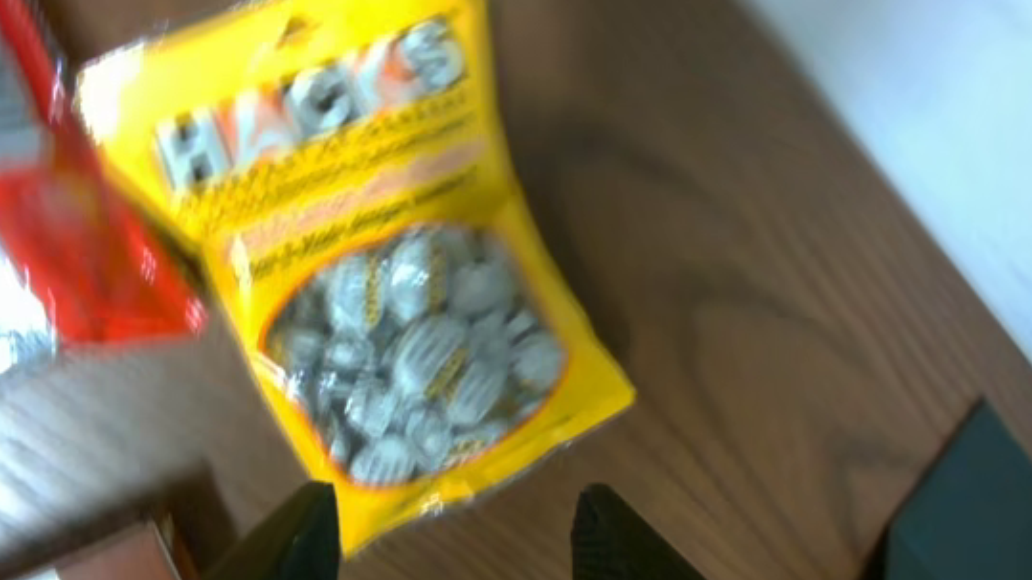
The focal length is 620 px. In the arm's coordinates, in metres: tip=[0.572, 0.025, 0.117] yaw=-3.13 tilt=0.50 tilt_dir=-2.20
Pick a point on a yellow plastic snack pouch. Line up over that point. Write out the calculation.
Yellow plastic snack pouch: pixel (295, 125)
Going straight down, the gripper lands at: (348, 388)
Offset right in the image: about -0.015 m
Offset up in the image: about 0.075 m
Image right, in the arm's axes = (cos(yaw), sin(yaw)) = (cos(-3.13), sin(-3.13)) = (-1.000, -0.012)
Image up, in the arm's axes = (-sin(yaw), cos(yaw)) = (0.012, -1.000)
Move = offset right * image right + offset up * image up = -0.015 * (-1.000, -0.012) + 0.075 * (0.012, -1.000) = (0.016, -0.075) m
New position = tip + move = (0.572, 0.025) + (0.016, -0.075) = (0.588, -0.050) m
Length of the move = sqrt(0.016^2 + (-0.075)^2) = 0.077 m
Lined up already (within 0.02 m)? 0.077 >= 0.02, so no
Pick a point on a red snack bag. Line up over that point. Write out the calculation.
Red snack bag: pixel (0, 267)
Going straight down, the gripper lands at: (348, 388)
Offset right in the image: about -0.086 m
Offset up in the image: about 0.036 m
Image right, in the arm's axes = (cos(yaw), sin(yaw)) = (cos(-3.13), sin(-3.13)) = (-1.000, -0.012)
Image up, in the arm's axes = (-sin(yaw), cos(yaw)) = (0.012, -1.000)
Move = offset right * image right + offset up * image up = -0.086 * (-1.000, -0.012) + 0.036 * (0.012, -1.000) = (0.086, -0.035) m
New position = tip + move = (0.572, 0.025) + (0.086, -0.035) = (0.658, -0.010) m
Length of the move = sqrt(0.086^2 + (-0.035)^2) = 0.093 m
Lined up already (within 0.02 m)? 0.093 >= 0.02, so no
